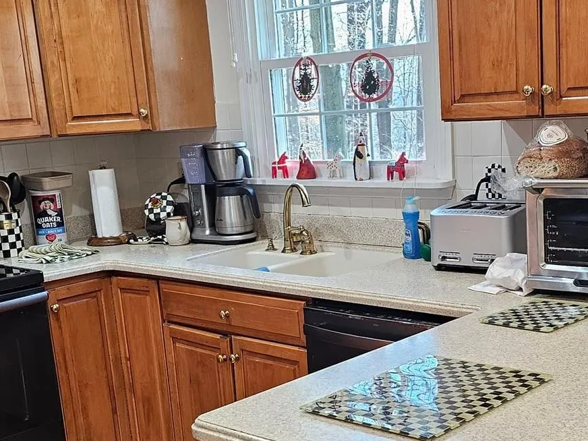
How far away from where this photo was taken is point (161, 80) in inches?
146

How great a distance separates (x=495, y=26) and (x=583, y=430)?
1.43 meters

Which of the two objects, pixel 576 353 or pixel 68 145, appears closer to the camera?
pixel 576 353

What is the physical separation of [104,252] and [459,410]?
242cm

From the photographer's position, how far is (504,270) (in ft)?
8.15

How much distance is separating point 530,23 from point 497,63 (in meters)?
0.15

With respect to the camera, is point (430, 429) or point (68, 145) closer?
point (430, 429)

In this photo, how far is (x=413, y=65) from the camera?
327 centimetres

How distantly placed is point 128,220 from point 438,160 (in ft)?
5.49

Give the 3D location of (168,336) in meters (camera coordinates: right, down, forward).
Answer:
(-0.47, 0.44, 3.34)

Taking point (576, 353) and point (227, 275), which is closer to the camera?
point (576, 353)

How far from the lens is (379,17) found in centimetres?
336

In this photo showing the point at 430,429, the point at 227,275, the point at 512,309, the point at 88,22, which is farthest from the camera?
the point at 88,22

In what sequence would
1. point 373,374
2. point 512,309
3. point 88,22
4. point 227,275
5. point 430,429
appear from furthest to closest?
1. point 88,22
2. point 227,275
3. point 512,309
4. point 373,374
5. point 430,429

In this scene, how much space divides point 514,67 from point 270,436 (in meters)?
1.44

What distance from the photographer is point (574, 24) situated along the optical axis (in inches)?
92.2

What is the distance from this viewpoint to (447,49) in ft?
8.67

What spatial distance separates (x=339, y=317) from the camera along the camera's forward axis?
2.64 m

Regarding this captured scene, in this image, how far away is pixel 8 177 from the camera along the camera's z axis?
3.80 meters

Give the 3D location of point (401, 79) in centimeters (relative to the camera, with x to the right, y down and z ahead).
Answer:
(40, -51, 331)

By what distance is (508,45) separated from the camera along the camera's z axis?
2500 mm

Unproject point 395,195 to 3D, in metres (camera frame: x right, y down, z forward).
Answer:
(0.38, -0.09, 3.32)

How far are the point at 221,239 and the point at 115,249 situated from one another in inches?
17.7
